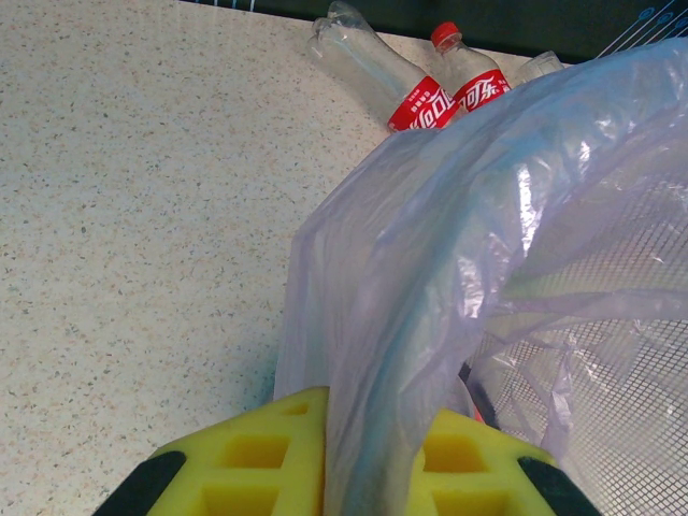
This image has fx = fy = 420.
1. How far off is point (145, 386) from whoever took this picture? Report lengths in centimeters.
30.0 cm
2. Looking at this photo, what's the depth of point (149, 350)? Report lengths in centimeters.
30.8 cm
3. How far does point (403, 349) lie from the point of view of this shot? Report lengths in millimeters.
63 mm
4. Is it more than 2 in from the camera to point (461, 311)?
yep
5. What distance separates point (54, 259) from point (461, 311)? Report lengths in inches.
13.2 in
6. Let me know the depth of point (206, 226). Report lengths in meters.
0.352 m
